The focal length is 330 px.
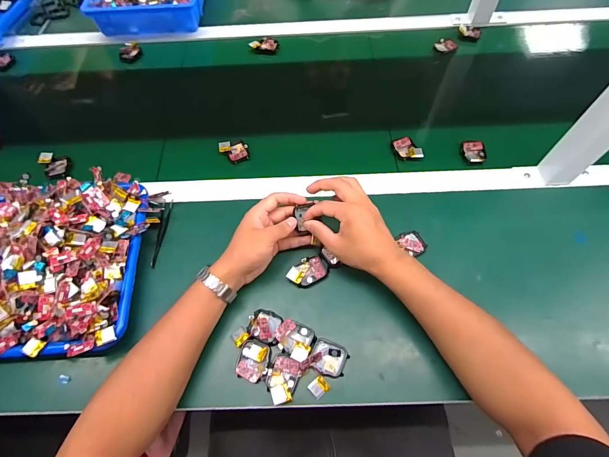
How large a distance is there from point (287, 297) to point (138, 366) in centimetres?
19.2

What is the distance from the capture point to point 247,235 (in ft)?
1.400

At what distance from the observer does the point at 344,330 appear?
437 mm

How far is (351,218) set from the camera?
39.9cm

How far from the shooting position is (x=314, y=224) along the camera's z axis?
0.439m

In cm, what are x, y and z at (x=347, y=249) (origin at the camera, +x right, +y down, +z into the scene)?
(5.4, 2.6, 41.3)

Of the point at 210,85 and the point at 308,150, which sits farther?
the point at 210,85

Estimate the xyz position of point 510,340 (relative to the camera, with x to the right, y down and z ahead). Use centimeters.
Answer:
(22.1, 12.0, 35.8)

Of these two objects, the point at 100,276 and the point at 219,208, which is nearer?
the point at 100,276

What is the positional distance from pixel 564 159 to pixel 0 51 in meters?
1.085

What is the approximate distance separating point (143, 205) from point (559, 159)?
24.34 inches

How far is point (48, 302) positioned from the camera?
0.399m

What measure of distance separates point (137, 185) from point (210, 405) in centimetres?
32.2

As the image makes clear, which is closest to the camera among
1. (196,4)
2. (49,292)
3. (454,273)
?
(49,292)

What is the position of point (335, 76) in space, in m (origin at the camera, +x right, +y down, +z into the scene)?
(0.105, -0.515, 1.130)

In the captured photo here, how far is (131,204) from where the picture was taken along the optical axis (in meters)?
0.491

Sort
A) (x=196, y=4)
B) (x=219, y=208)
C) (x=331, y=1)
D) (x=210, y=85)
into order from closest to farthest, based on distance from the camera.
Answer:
1. (x=219, y=208)
2. (x=196, y=4)
3. (x=331, y=1)
4. (x=210, y=85)

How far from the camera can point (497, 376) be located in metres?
0.345

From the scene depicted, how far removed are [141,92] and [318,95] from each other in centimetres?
63.2

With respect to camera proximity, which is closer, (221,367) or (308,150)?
(221,367)

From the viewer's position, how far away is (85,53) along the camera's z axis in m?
0.973

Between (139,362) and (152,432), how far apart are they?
2.96 inches

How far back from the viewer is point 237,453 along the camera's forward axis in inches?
21.34
